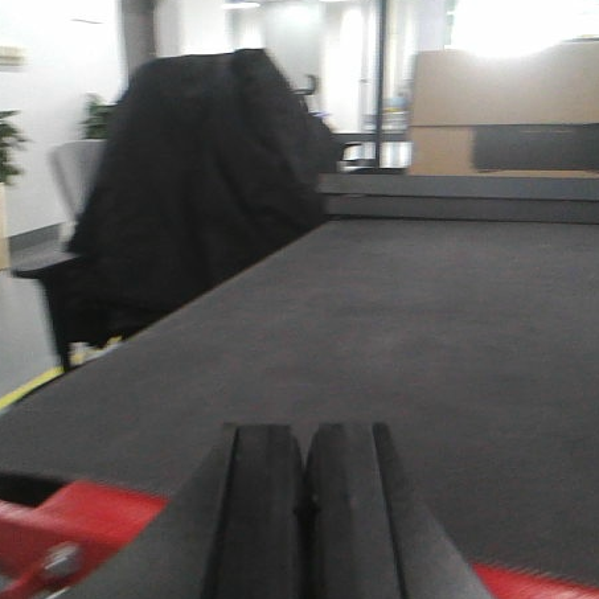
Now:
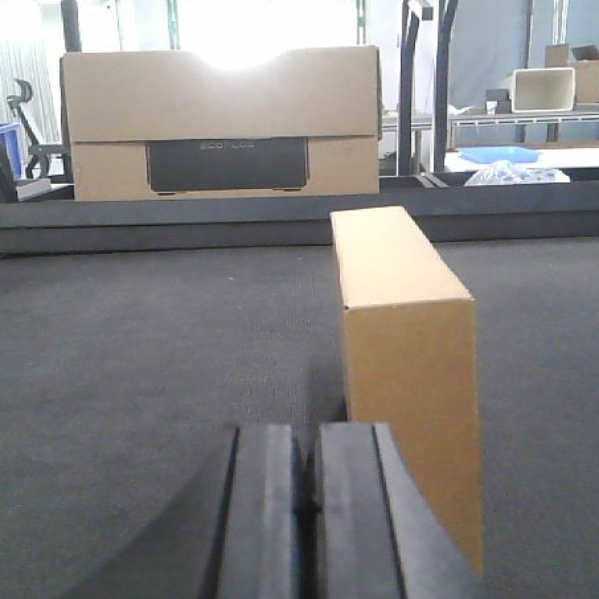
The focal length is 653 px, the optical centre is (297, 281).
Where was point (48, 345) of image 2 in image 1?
[409, 278]
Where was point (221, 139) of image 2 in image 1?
[542, 124]
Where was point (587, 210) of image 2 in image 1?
out of view
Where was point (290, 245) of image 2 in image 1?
[597, 223]
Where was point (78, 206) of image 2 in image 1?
[411, 179]
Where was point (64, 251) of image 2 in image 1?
[391, 216]
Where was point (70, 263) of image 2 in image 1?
[398, 225]
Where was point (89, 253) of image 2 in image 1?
[410, 218]
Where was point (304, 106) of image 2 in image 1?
out of view
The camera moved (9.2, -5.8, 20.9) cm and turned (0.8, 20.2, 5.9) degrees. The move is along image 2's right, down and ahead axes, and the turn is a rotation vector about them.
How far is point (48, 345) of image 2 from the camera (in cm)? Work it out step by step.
Match in image 1: (409, 278)
Lens distortion: small
Without the rotation = (409, 278) rotated by (-0.8, -20.2, -5.9) degrees = (176, 288)
Parallax in x = 176 - 48 = 128 px
Pixels from centre = 176 - 297 = -121 px
Depth = (focal length × move right - pixels from centre × move ahead) / parallax = (653 × 9.2 - (-121) × 20.9) / 128 = (6007.6 - (-2528.9)) / 128 = 8536.5 / 128 = 66.7 cm
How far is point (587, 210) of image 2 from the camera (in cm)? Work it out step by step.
Match in image 1: out of view, so can't triangulate
Depth by eye ≈ 100.4 cm
